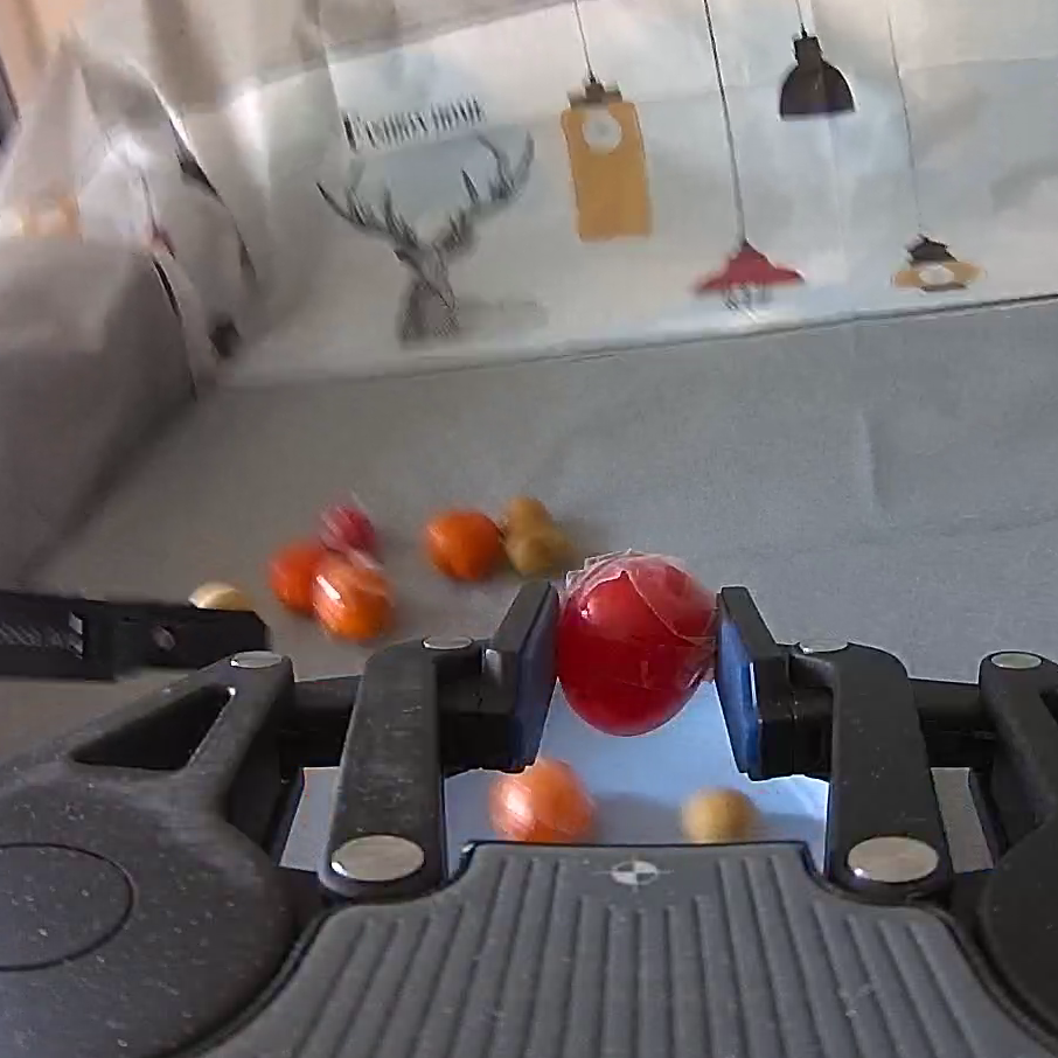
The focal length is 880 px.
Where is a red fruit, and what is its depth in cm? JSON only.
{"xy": [635, 641], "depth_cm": 13.1}
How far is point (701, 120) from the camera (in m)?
0.647
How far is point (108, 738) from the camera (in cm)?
6.9
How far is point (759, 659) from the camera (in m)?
0.101
